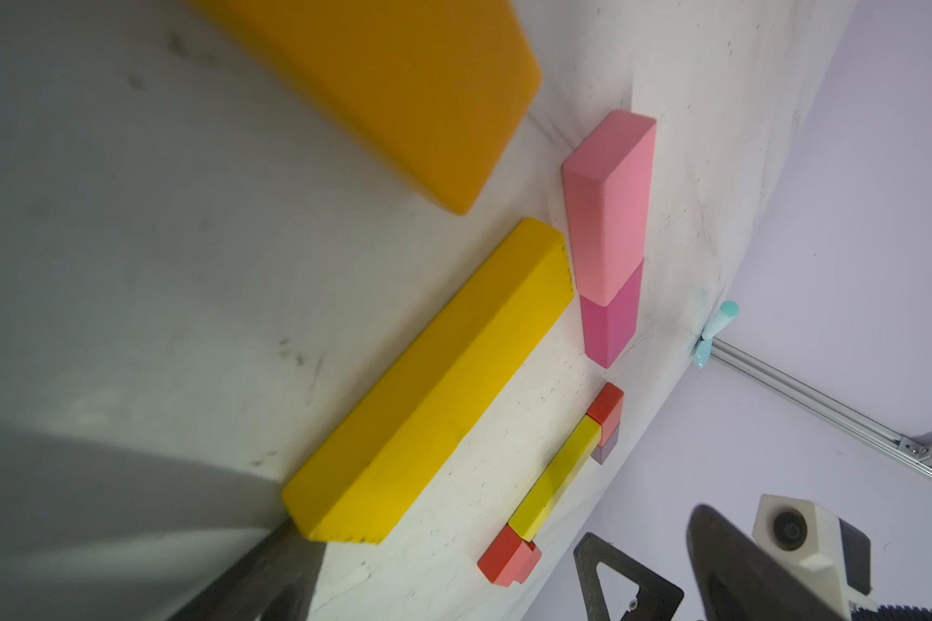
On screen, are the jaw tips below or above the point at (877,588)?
above

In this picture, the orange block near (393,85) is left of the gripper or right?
left

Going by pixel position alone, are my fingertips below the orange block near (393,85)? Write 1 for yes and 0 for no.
1

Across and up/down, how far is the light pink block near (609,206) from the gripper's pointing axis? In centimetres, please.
3.0 centimetres to the right, 6.7 centimetres up

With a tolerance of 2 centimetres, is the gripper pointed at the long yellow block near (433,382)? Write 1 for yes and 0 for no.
0

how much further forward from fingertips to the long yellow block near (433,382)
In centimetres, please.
0.9 centimetres

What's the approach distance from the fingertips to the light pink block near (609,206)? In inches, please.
1.9 inches

